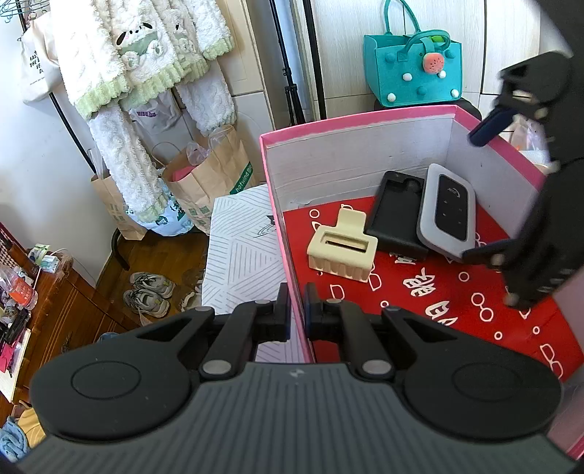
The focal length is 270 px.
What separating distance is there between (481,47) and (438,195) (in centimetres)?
98.2

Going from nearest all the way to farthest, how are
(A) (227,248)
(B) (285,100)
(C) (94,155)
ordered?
(A) (227,248)
(C) (94,155)
(B) (285,100)

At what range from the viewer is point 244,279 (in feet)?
0.827

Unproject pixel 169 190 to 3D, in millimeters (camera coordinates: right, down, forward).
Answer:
(-443, -117, 888)

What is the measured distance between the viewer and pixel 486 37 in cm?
64.9

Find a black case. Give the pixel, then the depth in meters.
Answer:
(396, 213), 0.242 meters

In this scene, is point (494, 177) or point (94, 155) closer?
point (494, 177)

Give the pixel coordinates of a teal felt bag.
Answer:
(412, 69)

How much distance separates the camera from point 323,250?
0.695 feet

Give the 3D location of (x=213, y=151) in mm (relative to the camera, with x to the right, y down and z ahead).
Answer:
(-266, -236, 843)

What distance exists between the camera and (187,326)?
7.8cm

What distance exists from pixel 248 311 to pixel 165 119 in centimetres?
116.4

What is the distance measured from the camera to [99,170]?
909 mm

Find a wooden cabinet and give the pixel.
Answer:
(55, 310)

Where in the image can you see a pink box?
(358, 120)

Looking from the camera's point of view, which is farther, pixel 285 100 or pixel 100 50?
pixel 285 100

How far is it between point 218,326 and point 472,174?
27.1 centimetres

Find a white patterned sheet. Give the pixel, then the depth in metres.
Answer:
(241, 255), 0.273 metres

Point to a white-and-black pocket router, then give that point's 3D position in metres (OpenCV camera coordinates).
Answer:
(447,212), at (0.137, -0.011, 0.218)

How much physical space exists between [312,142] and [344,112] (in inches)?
31.02

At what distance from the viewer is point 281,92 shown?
44.37 inches

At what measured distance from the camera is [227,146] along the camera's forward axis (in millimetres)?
912

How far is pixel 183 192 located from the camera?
0.840m
